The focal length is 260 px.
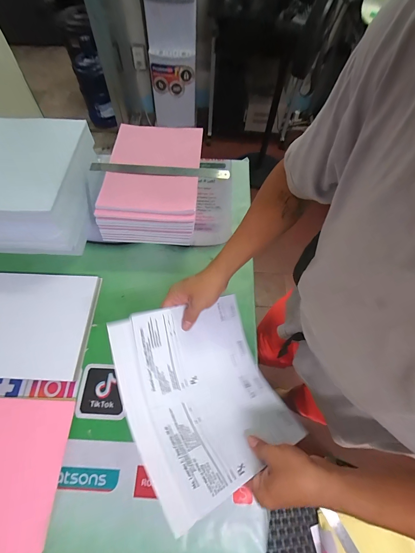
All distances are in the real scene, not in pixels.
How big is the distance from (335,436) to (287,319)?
0.21 m

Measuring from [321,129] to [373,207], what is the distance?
117 mm

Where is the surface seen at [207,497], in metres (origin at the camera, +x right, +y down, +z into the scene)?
(0.000, 0.265, 0.317)

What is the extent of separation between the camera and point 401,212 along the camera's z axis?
0.19m

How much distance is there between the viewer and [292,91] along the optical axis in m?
1.53

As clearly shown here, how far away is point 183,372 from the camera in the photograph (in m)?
0.43

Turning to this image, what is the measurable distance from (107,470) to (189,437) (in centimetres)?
19.1

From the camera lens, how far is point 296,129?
1923 millimetres

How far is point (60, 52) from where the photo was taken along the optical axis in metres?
1.90

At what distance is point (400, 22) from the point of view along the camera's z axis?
0.17m

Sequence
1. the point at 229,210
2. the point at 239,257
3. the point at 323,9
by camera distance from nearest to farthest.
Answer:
1. the point at 239,257
2. the point at 229,210
3. the point at 323,9

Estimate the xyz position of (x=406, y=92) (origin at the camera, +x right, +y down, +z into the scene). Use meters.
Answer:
(0.135, -0.125, 0.180)

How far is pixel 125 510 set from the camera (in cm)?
42.1

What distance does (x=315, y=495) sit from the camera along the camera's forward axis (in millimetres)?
300

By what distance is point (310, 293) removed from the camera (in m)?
0.34

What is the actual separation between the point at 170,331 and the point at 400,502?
1.098 feet

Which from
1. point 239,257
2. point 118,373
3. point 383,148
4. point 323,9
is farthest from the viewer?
point 323,9

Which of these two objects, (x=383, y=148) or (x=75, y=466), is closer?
(x=383, y=148)

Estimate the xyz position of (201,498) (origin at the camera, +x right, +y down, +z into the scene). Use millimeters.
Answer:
(-8, 263, 315)

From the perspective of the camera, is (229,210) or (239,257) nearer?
(239,257)

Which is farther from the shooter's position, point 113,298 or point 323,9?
point 323,9

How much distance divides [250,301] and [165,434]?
0.32 meters

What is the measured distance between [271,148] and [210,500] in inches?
76.15
